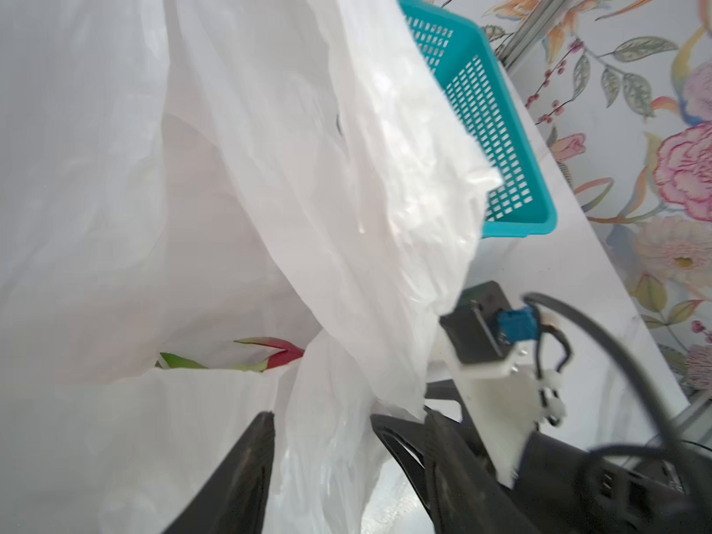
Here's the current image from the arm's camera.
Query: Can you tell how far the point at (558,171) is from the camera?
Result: 60.6 cm.
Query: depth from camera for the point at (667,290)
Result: 56.0 cm.
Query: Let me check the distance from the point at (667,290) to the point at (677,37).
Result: 39.8 cm.
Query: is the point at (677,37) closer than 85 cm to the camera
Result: Yes.
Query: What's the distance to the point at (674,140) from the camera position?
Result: 51.5 cm.
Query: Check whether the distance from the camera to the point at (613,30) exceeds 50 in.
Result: No.
